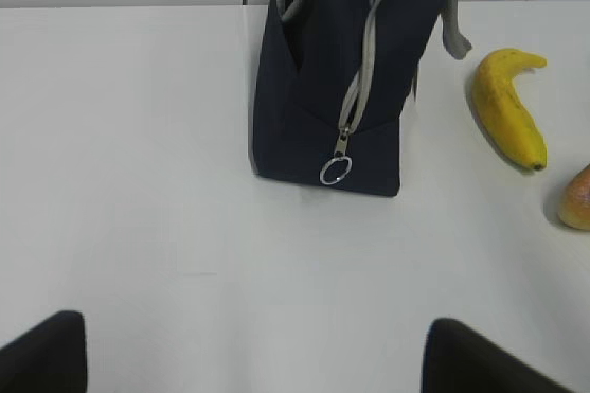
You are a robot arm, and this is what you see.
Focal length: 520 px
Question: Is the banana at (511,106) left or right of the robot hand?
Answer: Right

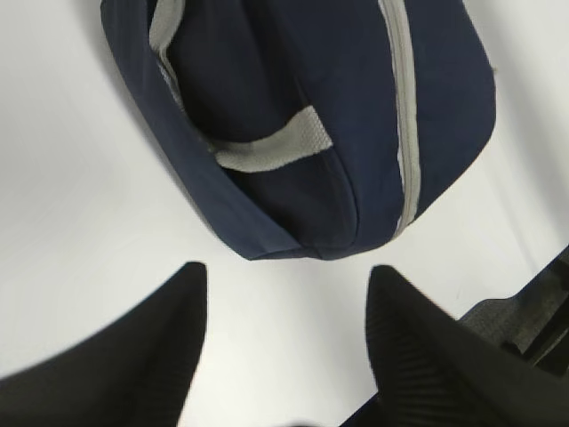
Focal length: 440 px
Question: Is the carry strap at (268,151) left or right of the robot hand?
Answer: Left

